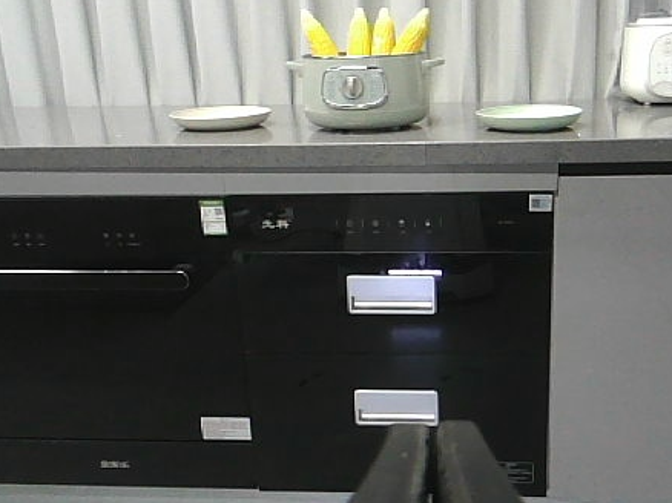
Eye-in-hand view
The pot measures 12 centimeters across.
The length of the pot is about 23 centimeters.
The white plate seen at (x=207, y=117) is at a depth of 148 centimeters.
